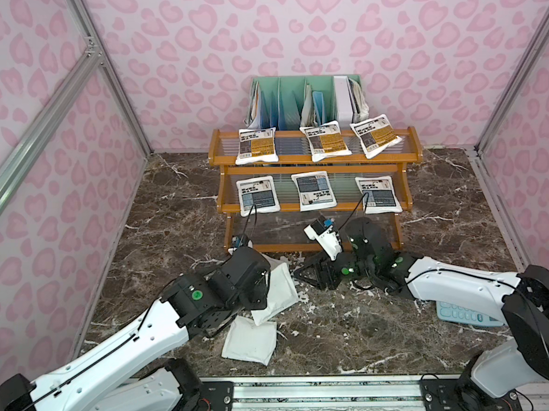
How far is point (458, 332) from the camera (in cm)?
84.1
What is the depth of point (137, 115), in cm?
115.9
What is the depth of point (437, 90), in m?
1.101
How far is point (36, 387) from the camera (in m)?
0.416
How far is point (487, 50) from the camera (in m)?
0.995
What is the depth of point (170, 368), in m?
0.657
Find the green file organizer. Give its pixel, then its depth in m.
(287, 102), 1.106 m
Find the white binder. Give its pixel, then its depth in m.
(341, 87), 1.038 m
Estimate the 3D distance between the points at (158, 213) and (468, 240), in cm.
92.3
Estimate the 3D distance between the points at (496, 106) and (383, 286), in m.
0.814
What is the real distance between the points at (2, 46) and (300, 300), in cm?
84.4
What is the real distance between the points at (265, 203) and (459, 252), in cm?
56.0
